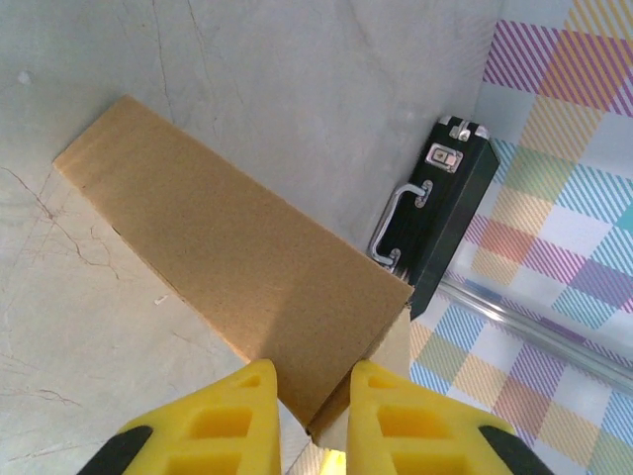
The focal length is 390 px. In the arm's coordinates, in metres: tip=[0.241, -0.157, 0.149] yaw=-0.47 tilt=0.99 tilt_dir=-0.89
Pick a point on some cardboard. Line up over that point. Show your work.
Cardboard: pixel (291, 296)
Going straight down, the gripper lands at: (263, 350)
Gap right in the picture ≈ 0.014 m
Gap up in the picture ≈ 0.006 m
Picture right, in the arm's axes = (cos(yaw), sin(yaw)) = (cos(-0.47), sin(-0.47)) = (0.892, -0.453)
Picture up, in the arm's axes = (-sin(yaw), cos(yaw)) = (0.453, 0.892)
Move = gap right × picture right + gap up × picture up = 0.014 × (0.892, -0.453) + 0.006 × (0.453, 0.892) = (0.015, -0.001) m
Goal = tip + move = (0.241, -0.157) + (0.015, -0.001) = (0.256, -0.158) m
Length of the move = √(0.015² + (-0.001)²) = 0.015 m
Already lined up (within 0.02 m)? 0.015 < 0.02, so yes
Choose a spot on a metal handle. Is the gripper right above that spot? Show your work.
Metal handle: pixel (420, 192)
Going straight down, the gripper lands at: (263, 350)
Gap right in the picture ≈ 0.348 m
Gap up in the picture ≈ -0.211 m, ignoring height (the point only appears above the landing spot because of the viewpoint)
Picture right, in the arm's axes = (cos(yaw), sin(yaw)) = (cos(-0.47), sin(-0.47)) = (0.892, -0.453)
Picture up, in the arm's axes = (-sin(yaw), cos(yaw)) = (0.453, 0.892)
Move = gap right × picture right + gap up × picture up = 0.348 × (0.892, -0.453) + (-0.211) × (0.453, 0.892) = (0.215, -0.346) m
Goal = tip + move = (0.241, -0.157) + (0.215, -0.346) = (0.456, -0.503) m
Length of the move = √(0.215² + (-0.346)²) = 0.407 m
Lined up (within 0.02 m)? 0.407 ≥ 0.02, so no
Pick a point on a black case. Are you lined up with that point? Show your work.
Black case: pixel (429, 212)
Going straight down, the gripper lands at: (263, 350)
Gap right in the picture ≈ 0.346 m
Gap up in the picture ≈ -0.233 m, ignoring height (the point only appears above the landing spot because of the viewpoint)
Picture right, in the arm's axes = (cos(yaw), sin(yaw)) = (cos(-0.47), sin(-0.47)) = (0.892, -0.453)
Picture up, in the arm's axes = (-sin(yaw), cos(yaw)) = (0.453, 0.892)
Move = gap right × picture right + gap up × picture up = 0.346 × (0.892, -0.453) + (-0.233) × (0.453, 0.892) = (0.203, -0.365) m
Goal = tip + move = (0.241, -0.157) + (0.203, -0.365) = (0.444, -0.522) m
Length of the move = √(0.203² + (-0.365)²) = 0.418 m
Lined up (within 0.02 m)? 0.418 ≥ 0.02, so no
